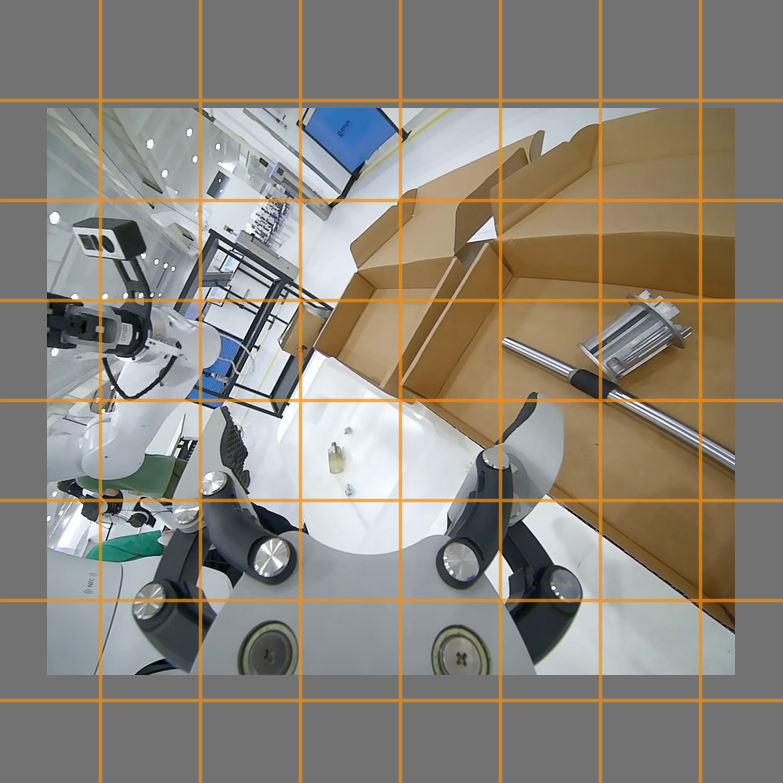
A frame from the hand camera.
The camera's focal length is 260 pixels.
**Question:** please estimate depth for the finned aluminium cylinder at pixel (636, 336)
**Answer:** Roughly 6.9 inches.

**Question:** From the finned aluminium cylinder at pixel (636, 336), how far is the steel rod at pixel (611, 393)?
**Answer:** Roughly 1.9 inches.

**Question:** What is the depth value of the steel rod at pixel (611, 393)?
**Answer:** Roughly 7.8 inches.

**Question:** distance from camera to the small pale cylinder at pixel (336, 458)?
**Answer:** Roughly 18.2 inches.

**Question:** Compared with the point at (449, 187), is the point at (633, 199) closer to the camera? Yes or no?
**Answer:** Yes.

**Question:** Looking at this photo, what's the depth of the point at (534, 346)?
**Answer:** Roughly 11.0 inches.

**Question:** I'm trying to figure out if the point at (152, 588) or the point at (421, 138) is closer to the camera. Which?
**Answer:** The point at (152, 588).

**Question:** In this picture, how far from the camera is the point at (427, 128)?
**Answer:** Roughly 104.1 inches.

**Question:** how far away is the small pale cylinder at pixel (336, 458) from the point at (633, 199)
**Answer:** Roughly 19.8 inches.

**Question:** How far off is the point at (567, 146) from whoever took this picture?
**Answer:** Roughly 10.6 inches.

